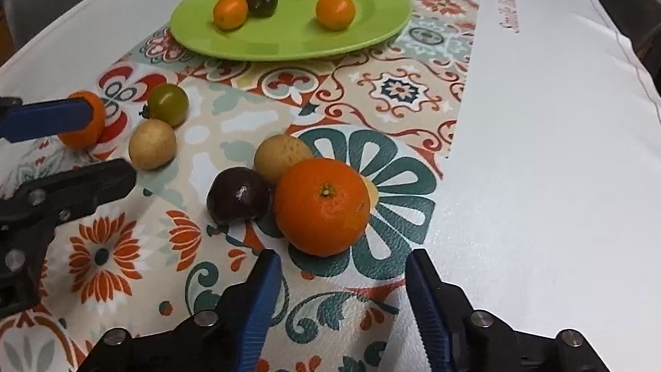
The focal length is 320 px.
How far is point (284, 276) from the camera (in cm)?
13.3
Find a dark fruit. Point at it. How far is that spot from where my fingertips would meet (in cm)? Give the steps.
Where the fingertips would meet: at (346, 259), depth ~ 12.9 cm
Dark fruit: at (238, 196), depth ~ 13.5 cm
Ahead = object depth - fingertip depth = 13.5 - 12.9 = 0.6 cm
Right of the fingertips ~ -4.7 cm
Down from the fingertips ~ -2.5 cm
Straight-line distance = sqrt(ahead**2 + right**2 + down**2) = sqrt(0.6**2 + (-4.7)**2 + (-2.5)**2) = 5.4 cm
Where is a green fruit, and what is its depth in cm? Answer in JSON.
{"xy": [168, 103], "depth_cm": 16.7}
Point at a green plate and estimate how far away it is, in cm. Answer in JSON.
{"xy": [290, 34], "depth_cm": 24.4}
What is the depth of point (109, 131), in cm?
17.9
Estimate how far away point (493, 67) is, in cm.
24.5
